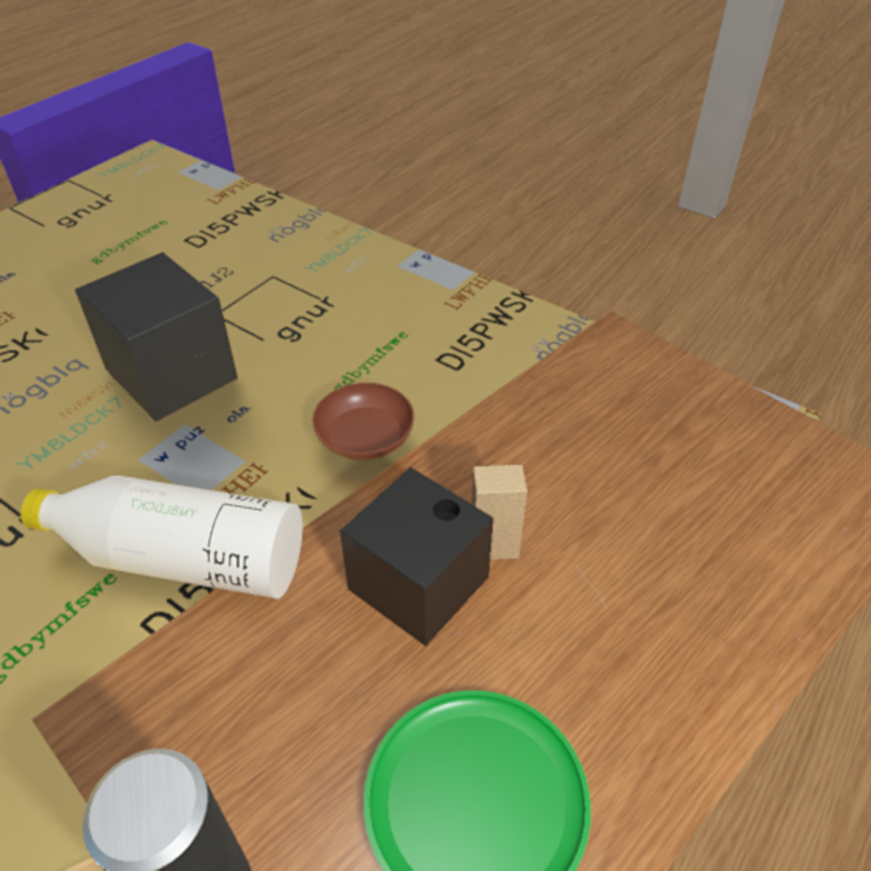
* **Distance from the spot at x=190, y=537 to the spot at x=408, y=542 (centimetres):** 14.8
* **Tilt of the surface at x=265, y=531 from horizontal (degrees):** 15
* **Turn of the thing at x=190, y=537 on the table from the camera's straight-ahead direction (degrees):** 79
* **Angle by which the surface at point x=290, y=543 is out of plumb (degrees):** 0
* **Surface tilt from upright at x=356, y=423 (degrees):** 90
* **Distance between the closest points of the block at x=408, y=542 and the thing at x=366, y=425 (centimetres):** 6.4
